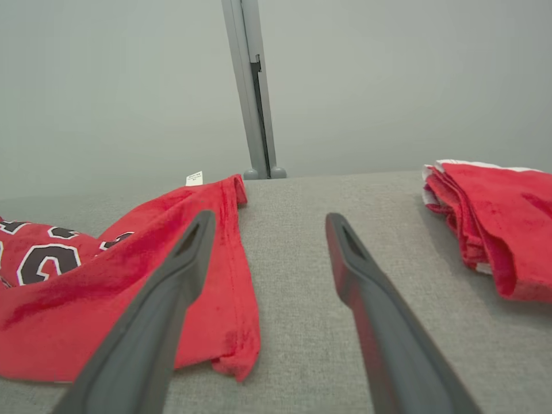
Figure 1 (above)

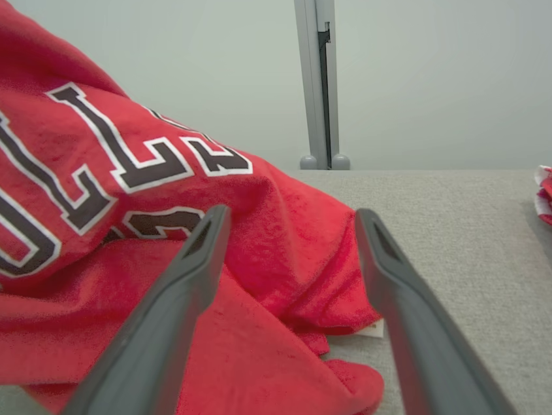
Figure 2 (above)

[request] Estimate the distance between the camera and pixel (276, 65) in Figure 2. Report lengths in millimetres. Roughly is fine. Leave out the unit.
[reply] 595
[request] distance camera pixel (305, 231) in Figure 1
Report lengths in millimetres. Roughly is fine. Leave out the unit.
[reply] 288
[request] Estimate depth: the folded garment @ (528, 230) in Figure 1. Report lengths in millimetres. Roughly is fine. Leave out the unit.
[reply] 194
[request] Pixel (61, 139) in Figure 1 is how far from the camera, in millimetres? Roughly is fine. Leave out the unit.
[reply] 715
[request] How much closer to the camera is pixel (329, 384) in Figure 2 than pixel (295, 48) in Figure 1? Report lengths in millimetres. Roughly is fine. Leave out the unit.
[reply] 389
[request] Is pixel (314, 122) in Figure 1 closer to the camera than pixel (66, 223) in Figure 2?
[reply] Nope.
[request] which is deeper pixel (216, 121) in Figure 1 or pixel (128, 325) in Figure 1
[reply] pixel (216, 121) in Figure 1
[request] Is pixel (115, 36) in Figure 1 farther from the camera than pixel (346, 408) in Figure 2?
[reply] Yep.
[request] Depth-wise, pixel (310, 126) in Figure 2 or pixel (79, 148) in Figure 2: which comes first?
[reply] pixel (79, 148) in Figure 2
